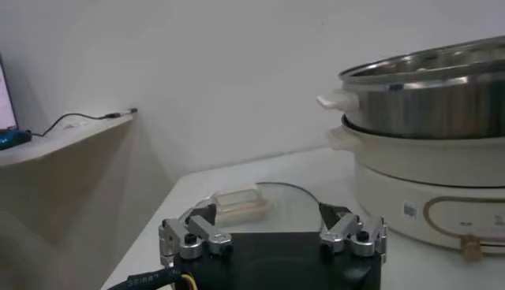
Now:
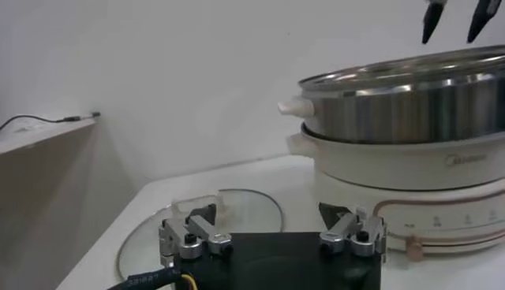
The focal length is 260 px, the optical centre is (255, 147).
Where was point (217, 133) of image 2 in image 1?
[249, 127]
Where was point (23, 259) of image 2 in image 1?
[72, 245]
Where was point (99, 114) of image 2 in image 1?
[136, 110]
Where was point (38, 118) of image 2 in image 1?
[83, 115]
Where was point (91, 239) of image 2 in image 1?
[130, 229]
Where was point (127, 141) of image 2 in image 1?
[163, 136]
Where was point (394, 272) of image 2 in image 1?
[448, 271]
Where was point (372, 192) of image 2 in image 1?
[423, 188]
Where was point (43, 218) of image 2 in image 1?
[88, 208]
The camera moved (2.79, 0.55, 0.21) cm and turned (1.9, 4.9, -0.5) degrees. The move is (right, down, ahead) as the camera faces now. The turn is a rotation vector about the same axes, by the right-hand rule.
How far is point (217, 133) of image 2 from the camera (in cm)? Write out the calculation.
Same point in image 1: (249, 127)
Lens distortion: small
With the camera's turn undone = (249, 127) rotated by (-1.9, -4.9, 0.5) degrees = (227, 135)
Shift in x = 227 - 217 = 10 px
Pixels from centre = 227 - 255 = -28 px
Depth = (focal length · move right - pixels from centre · move ahead) / shift = (260 · 2.79 - (-28) · 0.21) / 10 = (725.4 - (-5.88)) / 10 = 731.28 / 10 = 73.1 cm
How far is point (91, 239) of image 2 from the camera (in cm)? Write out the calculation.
Same point in image 1: (130, 229)
Lens distortion: small
With the camera's turn undone = (130, 229) rotated by (-1.9, -4.9, 0.5) degrees = (99, 241)
Shift in x = 99 - 91 = 8 px, too small to triangulate
Depth by eye ≈ 81.0 cm
